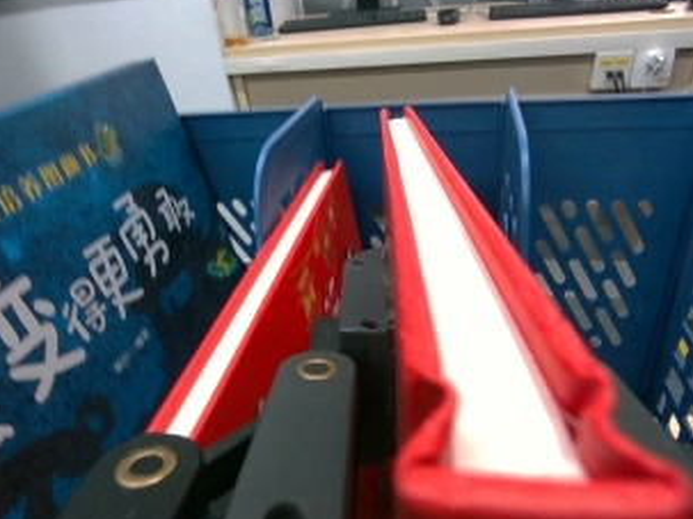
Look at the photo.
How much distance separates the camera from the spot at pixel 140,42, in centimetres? 133.3 centimetres.
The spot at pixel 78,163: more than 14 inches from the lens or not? No.
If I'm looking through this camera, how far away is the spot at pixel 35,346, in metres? 0.154 metres.
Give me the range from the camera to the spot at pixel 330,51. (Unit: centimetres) 125.6 centimetres.
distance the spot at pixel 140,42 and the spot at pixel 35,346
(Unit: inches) 55.0 inches.
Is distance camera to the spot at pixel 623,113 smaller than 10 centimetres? No.
